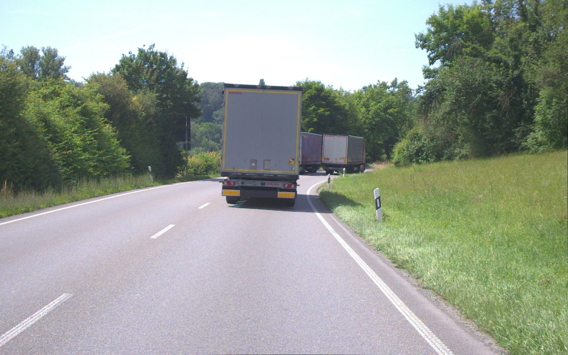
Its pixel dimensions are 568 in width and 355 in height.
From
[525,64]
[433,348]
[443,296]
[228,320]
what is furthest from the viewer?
[525,64]

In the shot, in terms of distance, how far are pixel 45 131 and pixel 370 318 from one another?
1190 inches

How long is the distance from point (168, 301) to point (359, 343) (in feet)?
9.66

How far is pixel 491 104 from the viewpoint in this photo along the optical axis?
75.3 m

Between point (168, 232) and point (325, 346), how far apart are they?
40.4 feet

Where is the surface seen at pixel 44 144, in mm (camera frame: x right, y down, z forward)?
(-8686, -1055, 37124)

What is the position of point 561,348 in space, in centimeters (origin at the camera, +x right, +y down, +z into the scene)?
(204, 126, 741)

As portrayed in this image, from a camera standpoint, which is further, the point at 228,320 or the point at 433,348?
the point at 228,320

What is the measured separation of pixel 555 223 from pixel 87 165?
1029 inches

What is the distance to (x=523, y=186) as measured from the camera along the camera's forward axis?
29890 millimetres

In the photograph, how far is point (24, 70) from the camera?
36.5m

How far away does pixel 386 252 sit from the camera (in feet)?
58.0

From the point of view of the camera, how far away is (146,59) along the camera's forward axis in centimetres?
6697

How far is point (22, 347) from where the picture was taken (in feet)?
26.7

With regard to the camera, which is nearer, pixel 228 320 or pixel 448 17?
pixel 228 320

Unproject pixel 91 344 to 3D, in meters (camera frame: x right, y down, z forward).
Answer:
(-1.58, 1.40, 8.39)

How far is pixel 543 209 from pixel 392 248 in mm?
5669

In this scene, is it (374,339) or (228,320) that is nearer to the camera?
(374,339)

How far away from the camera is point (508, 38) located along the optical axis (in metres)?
74.4

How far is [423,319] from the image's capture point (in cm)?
1003

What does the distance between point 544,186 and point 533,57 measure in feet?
156

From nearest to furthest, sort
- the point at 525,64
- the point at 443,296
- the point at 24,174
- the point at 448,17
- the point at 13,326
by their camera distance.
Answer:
the point at 13,326 < the point at 443,296 < the point at 24,174 < the point at 525,64 < the point at 448,17

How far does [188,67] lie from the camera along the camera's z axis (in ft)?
222
